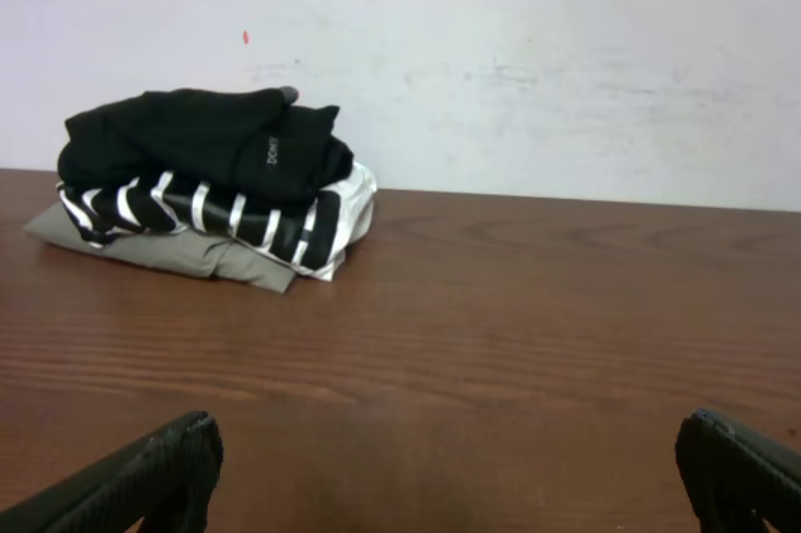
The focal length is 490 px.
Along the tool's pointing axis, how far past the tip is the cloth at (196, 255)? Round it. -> Approximately 0.29 meters.
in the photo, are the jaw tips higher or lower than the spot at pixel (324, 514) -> Higher.
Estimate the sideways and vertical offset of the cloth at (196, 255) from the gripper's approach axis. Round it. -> Left 0.21 meters and down 0.10 meters.
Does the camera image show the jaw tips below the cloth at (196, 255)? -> Yes.
